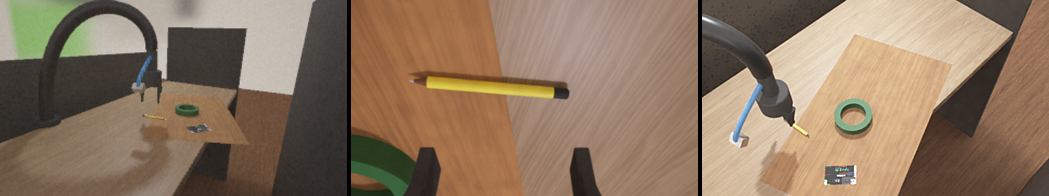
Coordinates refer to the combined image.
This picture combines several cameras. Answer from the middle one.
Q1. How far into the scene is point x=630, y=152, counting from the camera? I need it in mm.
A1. About 274 millimetres

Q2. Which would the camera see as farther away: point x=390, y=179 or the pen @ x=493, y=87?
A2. Point x=390, y=179

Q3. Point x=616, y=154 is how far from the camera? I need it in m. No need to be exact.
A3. About 0.28 metres

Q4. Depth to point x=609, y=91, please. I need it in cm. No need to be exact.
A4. About 22 centimetres

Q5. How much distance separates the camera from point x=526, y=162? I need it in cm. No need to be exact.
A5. About 28 centimetres

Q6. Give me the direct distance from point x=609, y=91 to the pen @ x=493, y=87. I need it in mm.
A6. About 83 millimetres

